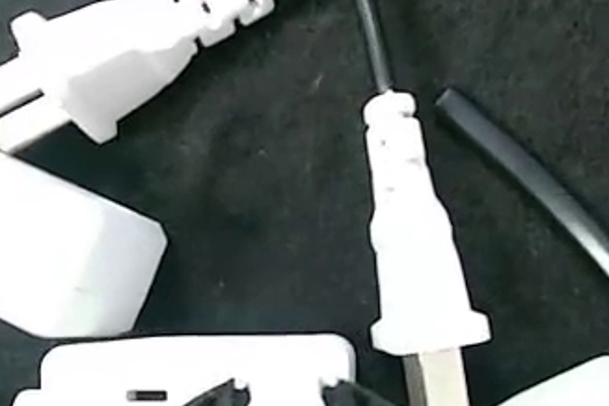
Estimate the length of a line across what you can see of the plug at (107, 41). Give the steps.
True span ≈ 1.7 cm
Edge pixels: (98, 3), (126, 113)
Span in the image = √((126 − 98)² + (113 − 3)²) = 114 px
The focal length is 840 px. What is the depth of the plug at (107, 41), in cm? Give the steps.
Distance from the camera = focal length × true span / span in the image = 840 × 1.7 / 114 = 12.5 cm
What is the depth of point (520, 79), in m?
0.132
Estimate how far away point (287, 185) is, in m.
0.139
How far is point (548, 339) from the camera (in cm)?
13.4
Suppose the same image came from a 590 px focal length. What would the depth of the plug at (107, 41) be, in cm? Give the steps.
Distance from the camera = focal length × true span / span in the image = 590 × 1.7 / 114 = 8.8 cm
